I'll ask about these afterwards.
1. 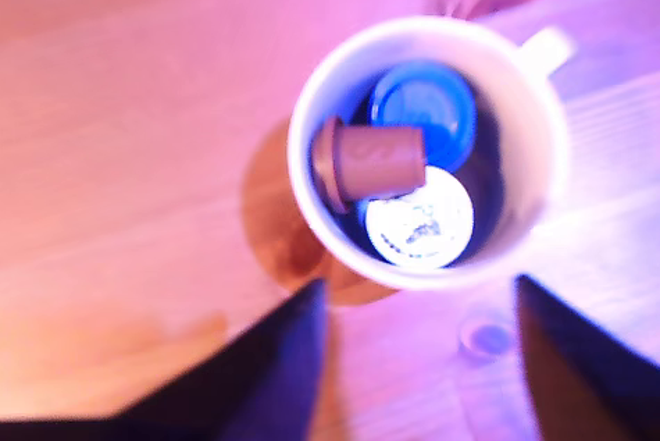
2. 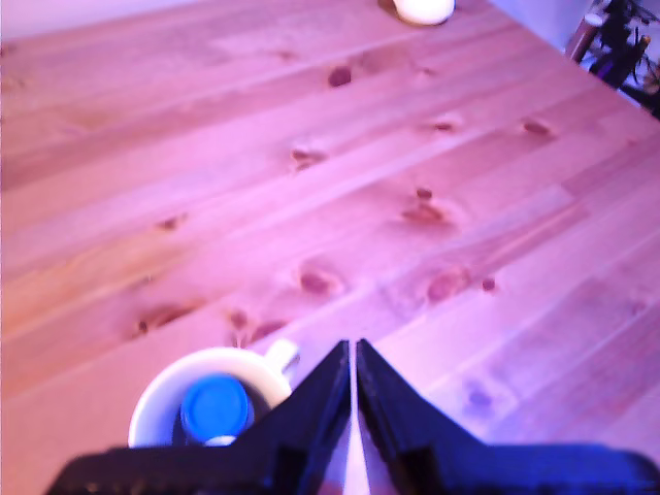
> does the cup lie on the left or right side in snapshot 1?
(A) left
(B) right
(B) right
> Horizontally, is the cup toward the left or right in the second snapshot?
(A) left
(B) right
(A) left
